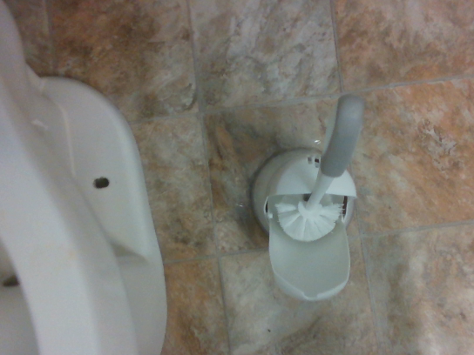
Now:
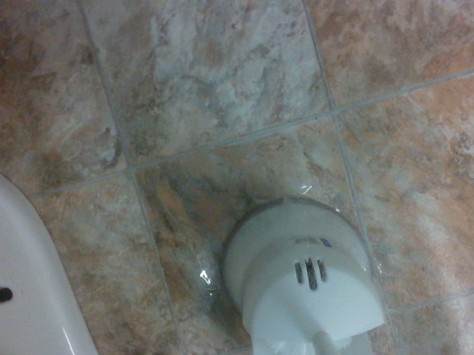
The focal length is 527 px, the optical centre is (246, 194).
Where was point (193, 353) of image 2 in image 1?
[222, 247]
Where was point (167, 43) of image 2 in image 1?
[239, 34]
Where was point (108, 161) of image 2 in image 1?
[186, 105]
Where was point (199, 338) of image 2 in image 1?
[228, 236]
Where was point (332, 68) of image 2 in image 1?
[345, 65]
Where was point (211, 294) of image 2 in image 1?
[241, 206]
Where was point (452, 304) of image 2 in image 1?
[407, 235]
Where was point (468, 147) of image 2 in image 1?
[429, 129]
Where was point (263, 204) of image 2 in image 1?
[286, 148]
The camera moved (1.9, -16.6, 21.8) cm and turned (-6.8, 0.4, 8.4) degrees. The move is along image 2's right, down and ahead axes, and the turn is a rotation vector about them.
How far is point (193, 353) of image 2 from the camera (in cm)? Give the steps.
Same point in image 1: (222, 247)
Lens distortion: small
Corrected for the turn = (222, 247) rotated by (6.8, -0.4, -8.4) degrees = (222, 188)
Shift in y = 188 − 353 = -165 px
Pixels from centre = 188 − 194 = -6 px
Depth = (focal length × move down − pixels from centre × move ahead) ÷ shift = (527 × (-16.6) − (-6) × 21.8) ÷ (-165) = (-8748.2 − (-130.8)) ÷ (-165) = -8617.4 ÷ (-165) = 52.2 cm
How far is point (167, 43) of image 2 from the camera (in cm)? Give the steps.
Same point in image 1: (239, 34)
Lens distortion: small
Corrected for the turn = (239, 34) rotated by (6.8, -0.4, -8.4) degrees = (206, -34)
Shift in y = -34 − 43 = -77 px
Pixels from centre = -34 − 194 = -228 px
Depth = (focal length × move down − pixels from centre × move ahead) ÷ shift = (527 × (-16.6) − (-228) × 21.8) ÷ (-77) = (-8748.2 − (-4970.4)) ÷ (-77) = -3777.8 ÷ (-77) = 49.1 cm
